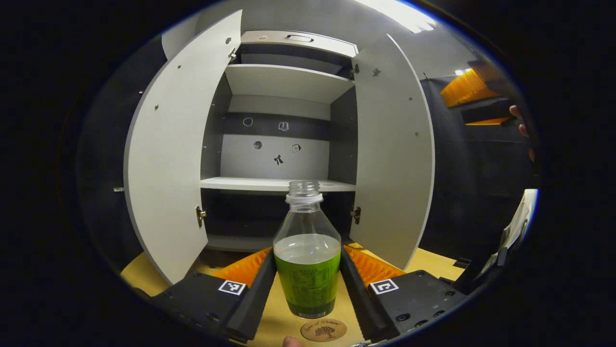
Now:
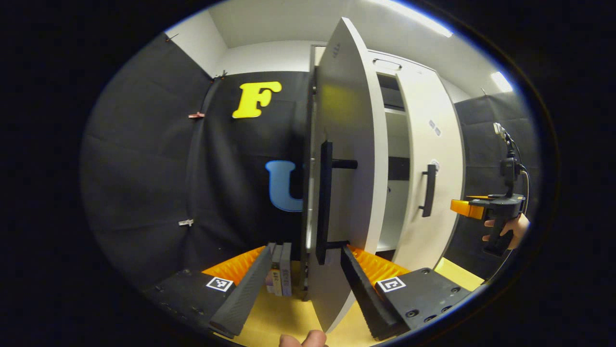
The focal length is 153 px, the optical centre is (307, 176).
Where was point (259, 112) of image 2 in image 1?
hidden
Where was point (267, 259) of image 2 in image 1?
on the gripper
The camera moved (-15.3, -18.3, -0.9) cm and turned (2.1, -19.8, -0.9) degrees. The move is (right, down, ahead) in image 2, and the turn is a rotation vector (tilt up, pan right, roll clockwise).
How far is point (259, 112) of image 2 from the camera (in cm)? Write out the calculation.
Same point in image 1: hidden, so can't triangulate
Depth ≈ 85.1 cm
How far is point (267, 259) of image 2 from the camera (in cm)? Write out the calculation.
Same point in image 1: it moves with the camera, so can't triangulate
Depth ≈ 12.4 cm
